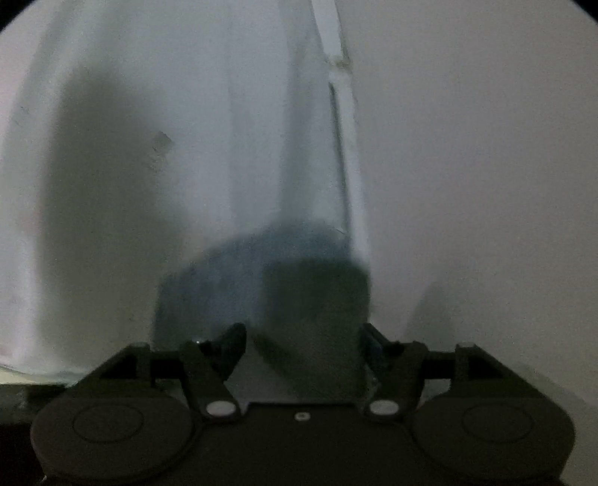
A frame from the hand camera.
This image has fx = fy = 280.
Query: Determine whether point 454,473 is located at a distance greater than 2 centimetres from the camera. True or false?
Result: true
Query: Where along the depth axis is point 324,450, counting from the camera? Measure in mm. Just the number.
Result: 45
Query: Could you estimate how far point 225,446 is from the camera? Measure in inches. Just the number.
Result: 1.7
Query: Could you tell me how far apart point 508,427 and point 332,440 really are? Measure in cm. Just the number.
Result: 3.9
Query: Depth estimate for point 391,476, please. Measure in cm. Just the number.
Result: 3.7
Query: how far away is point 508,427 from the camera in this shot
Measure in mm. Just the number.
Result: 41
